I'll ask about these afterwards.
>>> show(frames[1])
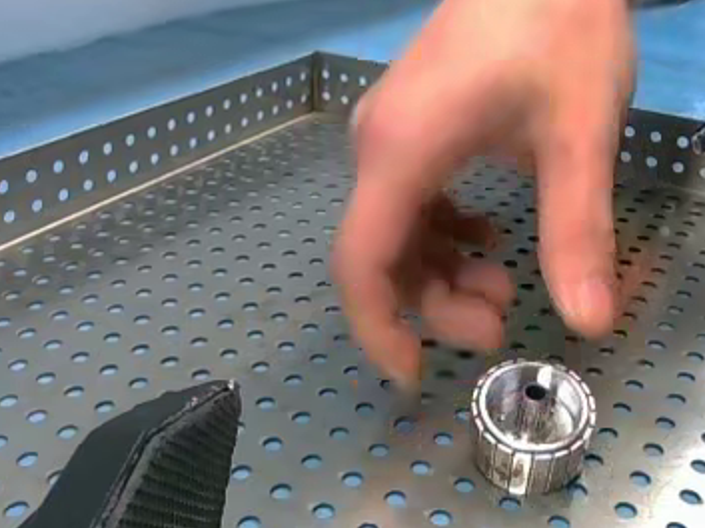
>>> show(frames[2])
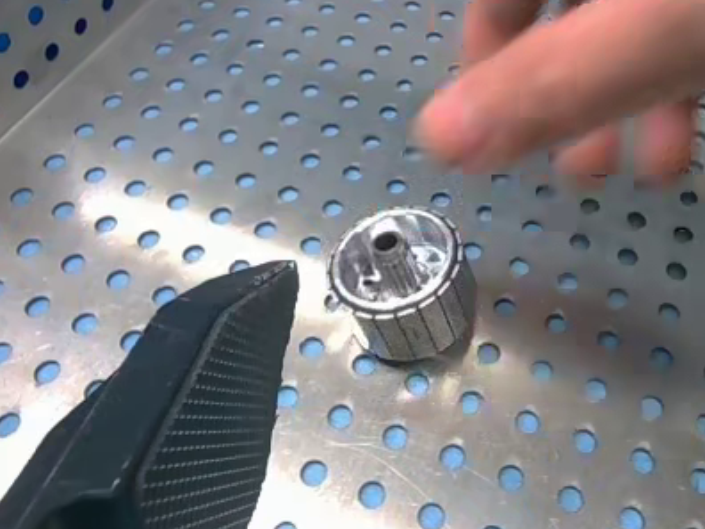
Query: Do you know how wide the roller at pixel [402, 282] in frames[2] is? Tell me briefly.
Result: Something like 3.4 centimetres.
